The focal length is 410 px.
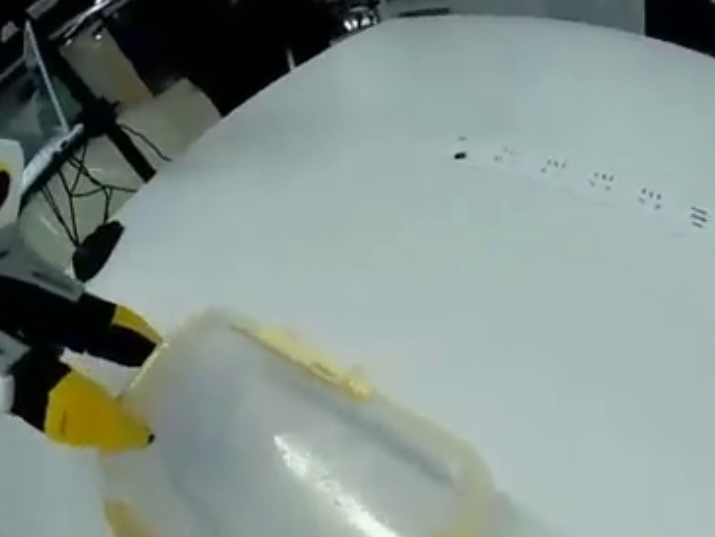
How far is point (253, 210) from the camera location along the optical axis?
41.9 centimetres

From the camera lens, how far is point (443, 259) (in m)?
0.285

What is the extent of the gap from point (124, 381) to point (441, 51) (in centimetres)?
66.3

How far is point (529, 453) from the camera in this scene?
0.176 metres

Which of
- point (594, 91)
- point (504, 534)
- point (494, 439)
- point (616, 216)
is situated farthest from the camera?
point (594, 91)

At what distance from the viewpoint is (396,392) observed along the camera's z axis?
22.3 centimetres

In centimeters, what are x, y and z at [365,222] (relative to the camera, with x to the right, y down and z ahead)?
(0.6, -3.8, 34.1)

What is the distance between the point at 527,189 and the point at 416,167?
0.353 ft

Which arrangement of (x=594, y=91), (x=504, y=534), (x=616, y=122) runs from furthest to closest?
(x=594, y=91) → (x=616, y=122) → (x=504, y=534)

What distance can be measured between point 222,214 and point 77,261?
0.243m

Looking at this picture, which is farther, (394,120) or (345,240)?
(394,120)

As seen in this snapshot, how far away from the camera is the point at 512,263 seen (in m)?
0.264

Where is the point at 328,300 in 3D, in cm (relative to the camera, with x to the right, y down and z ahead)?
(-2.1, 2.3, 29.1)

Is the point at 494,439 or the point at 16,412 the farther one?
the point at 494,439

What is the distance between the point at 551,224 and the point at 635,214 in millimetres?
72

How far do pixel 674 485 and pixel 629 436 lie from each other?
1.44 inches

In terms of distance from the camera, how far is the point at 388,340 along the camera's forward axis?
0.824 ft

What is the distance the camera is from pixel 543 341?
0.710 ft

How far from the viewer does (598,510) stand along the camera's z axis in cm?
14.4

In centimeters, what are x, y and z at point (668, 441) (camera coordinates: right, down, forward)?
(16.0, 7.6, 15.2)

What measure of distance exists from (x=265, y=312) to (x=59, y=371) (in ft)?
0.580

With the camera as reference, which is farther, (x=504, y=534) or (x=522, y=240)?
(x=522, y=240)

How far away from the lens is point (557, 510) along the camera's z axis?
15.1cm
